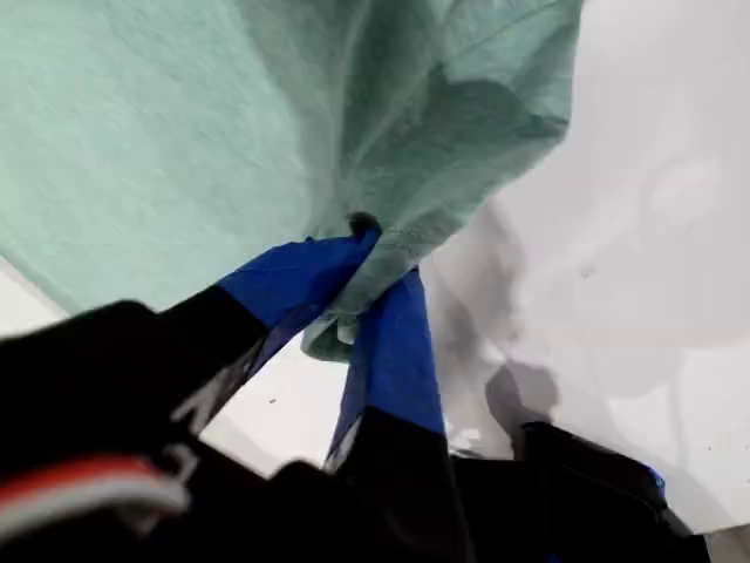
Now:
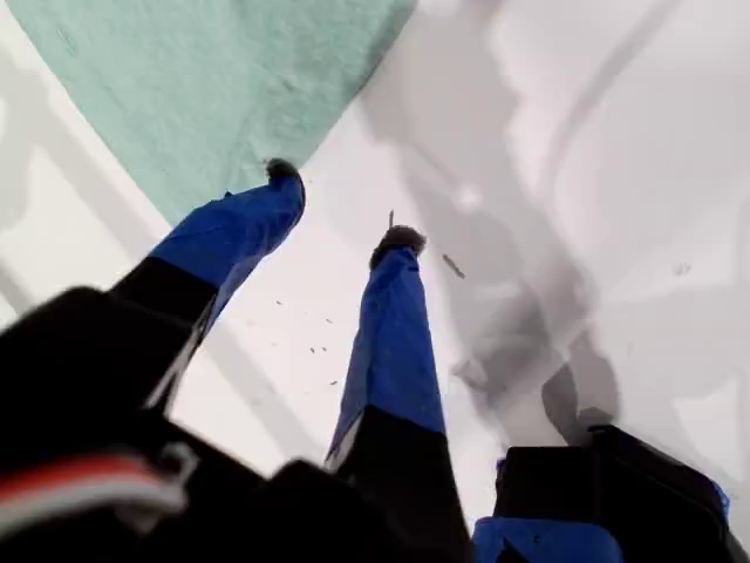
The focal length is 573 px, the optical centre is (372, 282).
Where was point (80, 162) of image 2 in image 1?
out of view
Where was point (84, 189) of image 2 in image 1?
out of view
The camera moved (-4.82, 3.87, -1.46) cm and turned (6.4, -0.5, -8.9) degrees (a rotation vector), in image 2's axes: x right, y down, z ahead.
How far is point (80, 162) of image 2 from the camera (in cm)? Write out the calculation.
Same point in image 1: out of view, so can't triangulate
Depth ≈ 35.5 cm
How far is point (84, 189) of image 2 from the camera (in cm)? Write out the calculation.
Same point in image 1: out of view, so can't triangulate
Depth ≈ 36.4 cm
